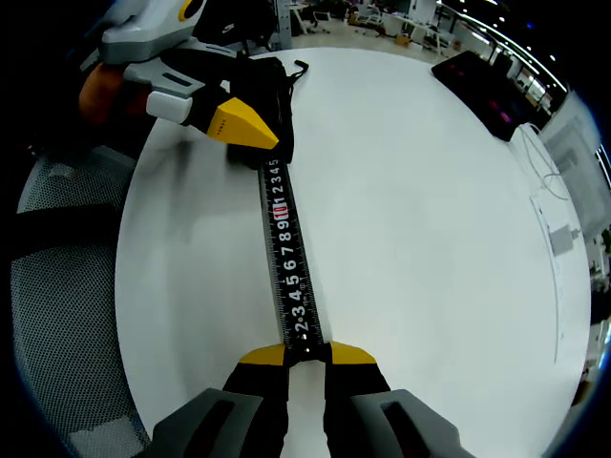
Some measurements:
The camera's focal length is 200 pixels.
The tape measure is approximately 23 mm in width.
